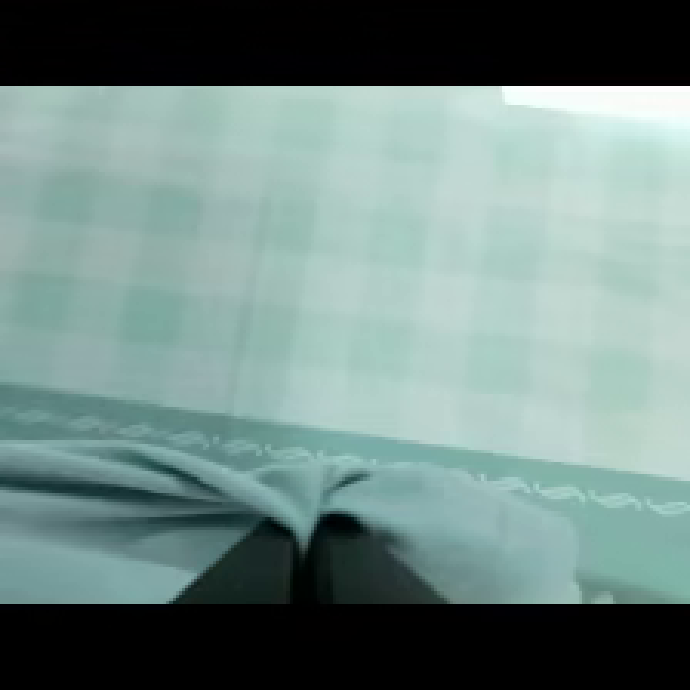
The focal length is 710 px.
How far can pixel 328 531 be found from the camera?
0.552ft

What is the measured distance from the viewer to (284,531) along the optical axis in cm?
16.9

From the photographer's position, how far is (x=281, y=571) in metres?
0.146

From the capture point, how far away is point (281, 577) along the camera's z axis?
5.70 inches

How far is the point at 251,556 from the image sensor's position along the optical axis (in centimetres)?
15.1
